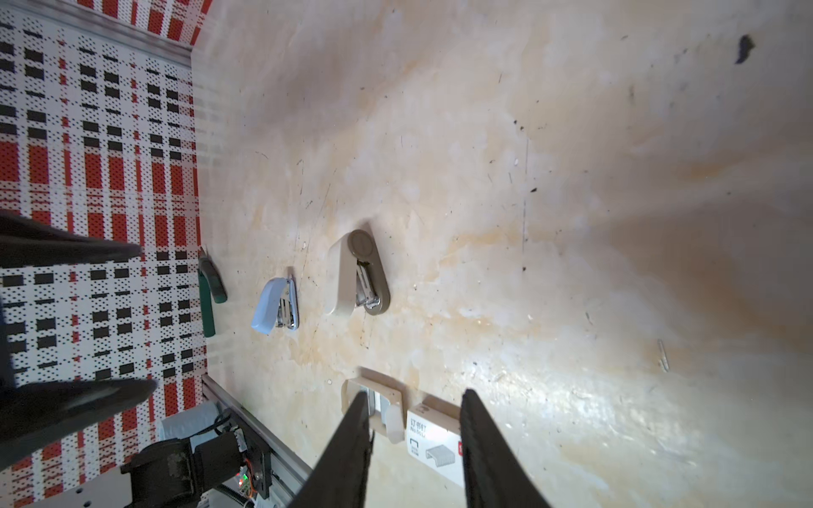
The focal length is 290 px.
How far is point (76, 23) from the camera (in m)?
0.585
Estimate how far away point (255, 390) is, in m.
0.454
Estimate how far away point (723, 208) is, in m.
0.108
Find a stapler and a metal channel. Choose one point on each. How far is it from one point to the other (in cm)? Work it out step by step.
Stapler: pixel (357, 281), depth ≈ 22.9 cm
Metal channel: pixel (292, 471), depth ≈ 36.9 cm
Gap in the image plane ≈ 27.1 cm
Depth gap = 36.9 - 22.9 = 14.0 cm
Straight-line distance = √(gap in the image plane² + depth gap²) = √(27.1² + 14.0²) = 30.5 cm
